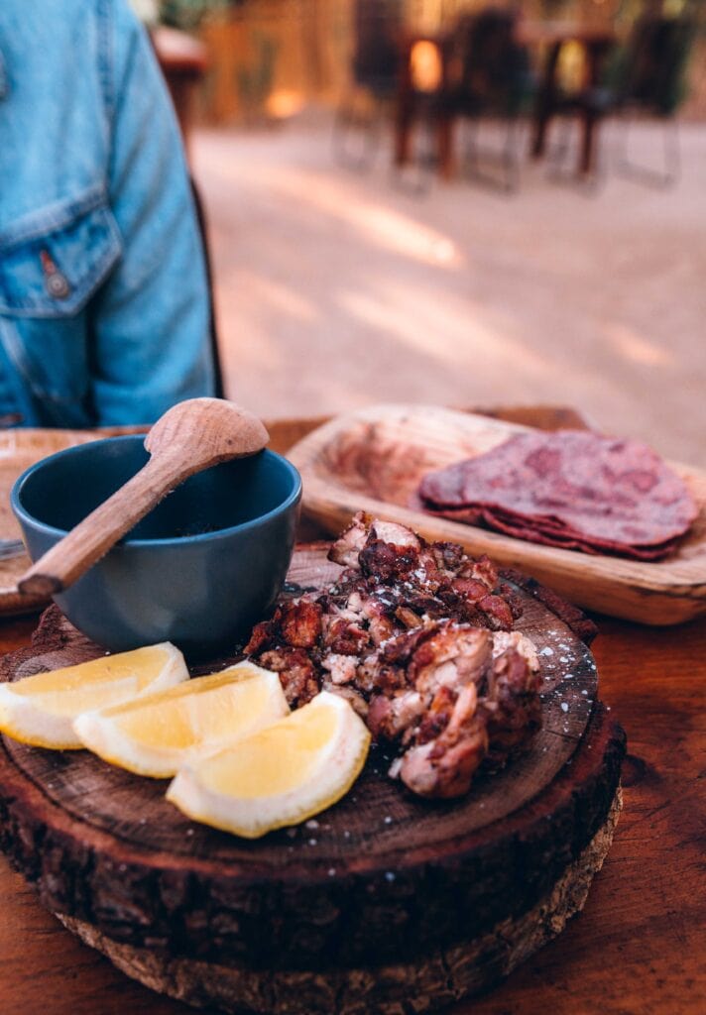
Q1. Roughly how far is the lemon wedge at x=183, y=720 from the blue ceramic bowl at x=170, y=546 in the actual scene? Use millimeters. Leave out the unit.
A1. 64

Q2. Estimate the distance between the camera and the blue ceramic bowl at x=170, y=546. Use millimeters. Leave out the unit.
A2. 513

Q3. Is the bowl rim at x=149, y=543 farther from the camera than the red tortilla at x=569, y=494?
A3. no

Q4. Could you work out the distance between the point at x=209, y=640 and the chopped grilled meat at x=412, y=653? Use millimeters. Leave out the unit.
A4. 85

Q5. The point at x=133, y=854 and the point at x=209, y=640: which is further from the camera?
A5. point at x=209, y=640

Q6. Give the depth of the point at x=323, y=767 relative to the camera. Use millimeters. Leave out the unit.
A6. 487

